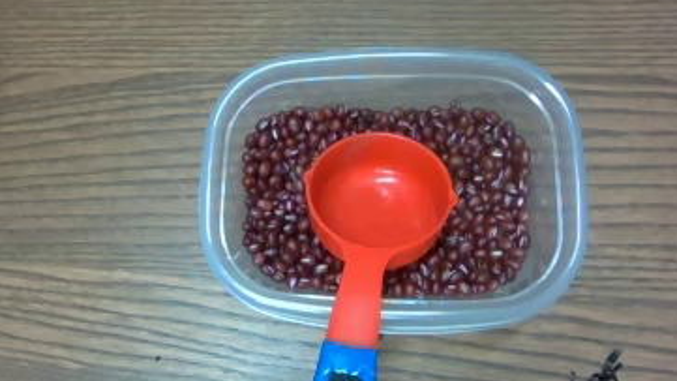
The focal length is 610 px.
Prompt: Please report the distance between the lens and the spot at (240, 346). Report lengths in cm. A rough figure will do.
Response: The spot at (240, 346) sits about 32 centimetres away.

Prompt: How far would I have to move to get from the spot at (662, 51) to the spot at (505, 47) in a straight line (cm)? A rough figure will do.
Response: Close to 8 centimetres.

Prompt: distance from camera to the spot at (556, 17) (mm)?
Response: It's about 358 millimetres away.

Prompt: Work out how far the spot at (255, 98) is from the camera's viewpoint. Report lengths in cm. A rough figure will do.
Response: Looks like 28 centimetres.

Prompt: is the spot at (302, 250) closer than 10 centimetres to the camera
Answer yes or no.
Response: No

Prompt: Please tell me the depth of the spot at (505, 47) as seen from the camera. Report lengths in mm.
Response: The camera is 355 millimetres from the spot at (505, 47).

